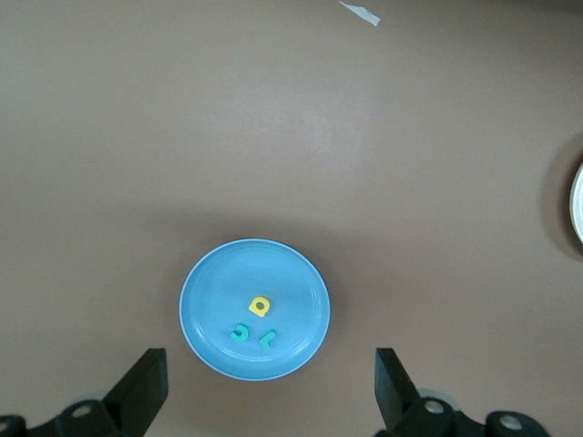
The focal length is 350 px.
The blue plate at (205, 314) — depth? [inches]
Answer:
Roughly 19 in from the viewpoint.
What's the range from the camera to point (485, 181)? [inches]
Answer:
Point (485, 181) sits about 18 in away.
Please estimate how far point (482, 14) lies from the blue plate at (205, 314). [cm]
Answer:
53 cm or so.
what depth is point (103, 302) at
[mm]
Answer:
484 mm or so.
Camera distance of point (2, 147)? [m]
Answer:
It's about 0.45 m away.
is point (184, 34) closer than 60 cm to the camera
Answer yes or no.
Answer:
Yes.
